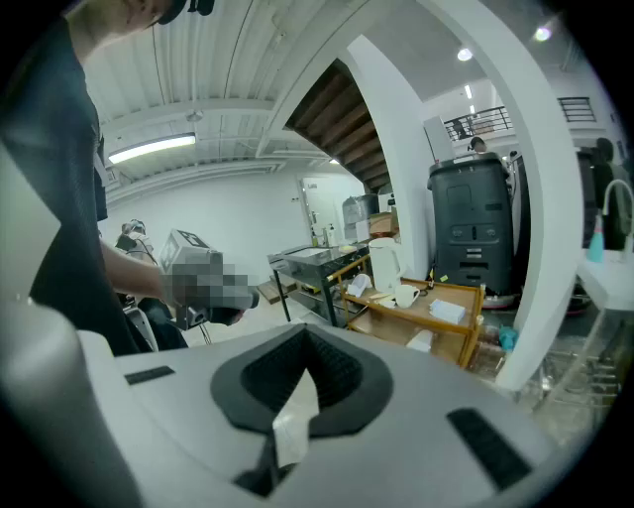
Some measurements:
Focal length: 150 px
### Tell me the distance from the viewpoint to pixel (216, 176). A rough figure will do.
2.4 metres

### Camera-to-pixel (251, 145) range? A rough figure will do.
2.3 metres

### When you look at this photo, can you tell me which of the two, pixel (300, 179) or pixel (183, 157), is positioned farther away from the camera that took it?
pixel (300, 179)

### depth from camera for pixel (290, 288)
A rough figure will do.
2.4 metres

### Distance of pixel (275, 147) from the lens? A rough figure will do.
2.5 metres

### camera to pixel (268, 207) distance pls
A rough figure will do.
3.1 metres

